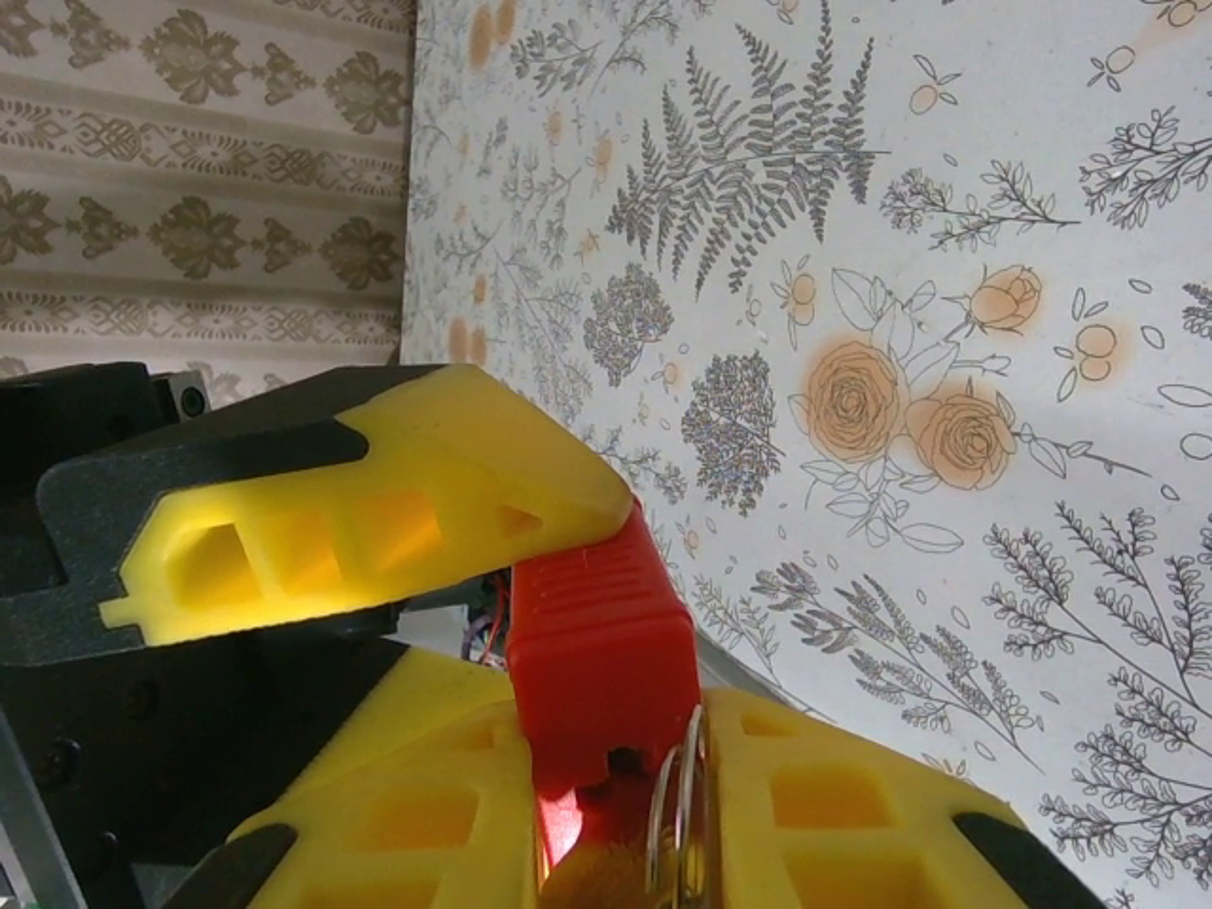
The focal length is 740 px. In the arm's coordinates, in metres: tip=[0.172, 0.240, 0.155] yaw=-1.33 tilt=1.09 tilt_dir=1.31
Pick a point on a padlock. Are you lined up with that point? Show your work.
Padlock: pixel (597, 635)
Where the gripper would land if lowered straight down: (1161, 602)
Error right in the picture ≈ 0.012 m (measured parallel to the ground, though from here the point appears left of the landing spot)
Error up in the picture ≈ 0.017 m (measured parallel to the ground, though from here the point appears below the landing spot)
Picture right, in the arm's axes = (cos(yaw), sin(yaw)) = (cos(-1.33), sin(-1.33)) = (0.238, -0.971)
Picture up, in the arm's axes = (-sin(yaw), cos(yaw)) = (0.971, 0.238)
Move = error right × picture right + error up × picture up = 0.012 × (0.238, -0.971) + 0.017 × (0.971, 0.238) = (0.019, -0.008) m
Goal = tip + move = (0.172, 0.240) + (0.019, -0.008) = (0.191, 0.232) m
Length of the move = √(0.019² + (-0.008)²) = 0.021 m
Lined up (within 0.02 m)? 0.021 ≥ 0.02, so no
